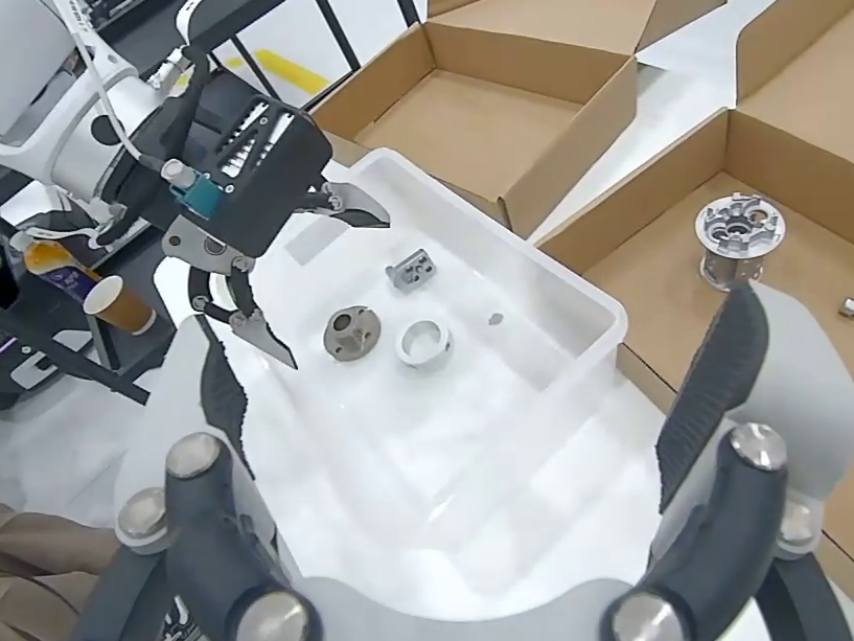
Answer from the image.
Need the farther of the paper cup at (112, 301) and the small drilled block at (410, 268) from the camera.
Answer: the paper cup
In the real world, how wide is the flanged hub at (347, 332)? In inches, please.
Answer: around 2.0 inches
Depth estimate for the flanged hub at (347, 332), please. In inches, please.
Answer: around 17.7 inches
